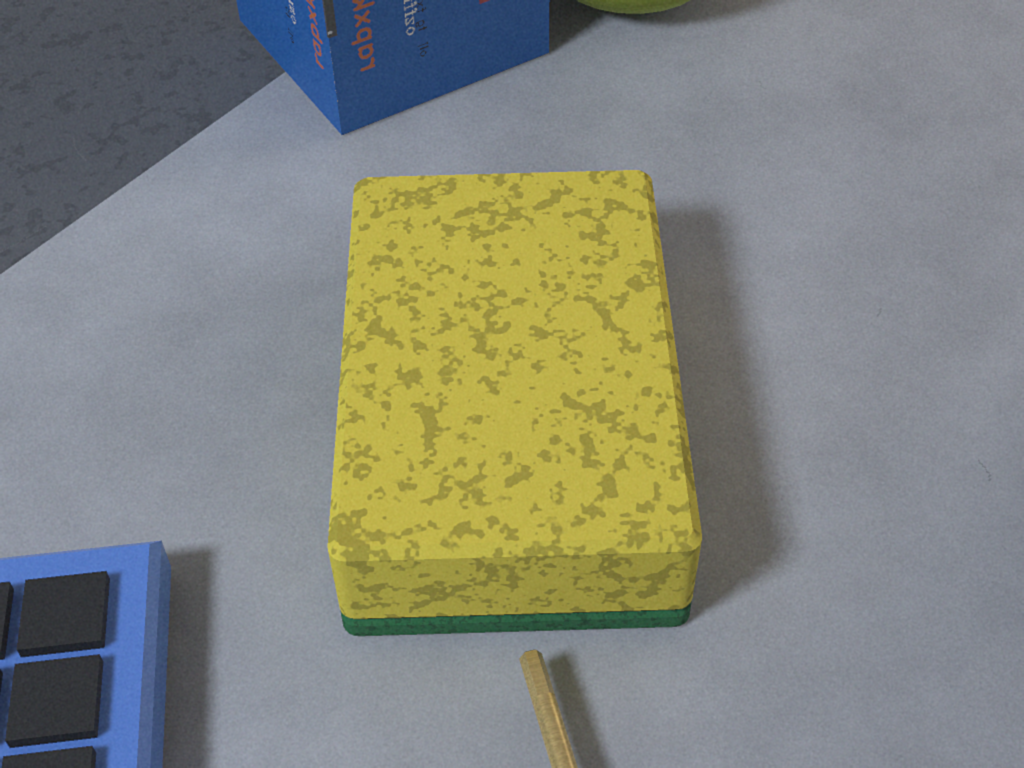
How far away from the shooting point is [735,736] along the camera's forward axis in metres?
0.27

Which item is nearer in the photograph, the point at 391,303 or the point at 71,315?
the point at 391,303

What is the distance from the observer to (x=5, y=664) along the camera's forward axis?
10.45 inches

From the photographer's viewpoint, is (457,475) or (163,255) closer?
(457,475)

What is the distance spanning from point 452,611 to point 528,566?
0.02 meters

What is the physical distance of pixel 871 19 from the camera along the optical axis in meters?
0.42

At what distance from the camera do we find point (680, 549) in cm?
26.3

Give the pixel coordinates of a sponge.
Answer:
(510, 410)

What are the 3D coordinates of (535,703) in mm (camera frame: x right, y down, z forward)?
(5, 61, 264)

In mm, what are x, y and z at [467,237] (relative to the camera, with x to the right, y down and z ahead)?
(-10, -34, 318)

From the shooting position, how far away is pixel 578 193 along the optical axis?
1.073 feet

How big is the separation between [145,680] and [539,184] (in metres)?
0.14

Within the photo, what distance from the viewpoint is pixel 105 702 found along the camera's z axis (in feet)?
0.85

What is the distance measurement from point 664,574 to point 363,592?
0.06m

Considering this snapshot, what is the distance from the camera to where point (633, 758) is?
0.873ft

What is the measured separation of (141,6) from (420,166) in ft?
0.40

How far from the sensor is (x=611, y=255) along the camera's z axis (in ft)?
1.03

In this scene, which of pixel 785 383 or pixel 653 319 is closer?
pixel 653 319
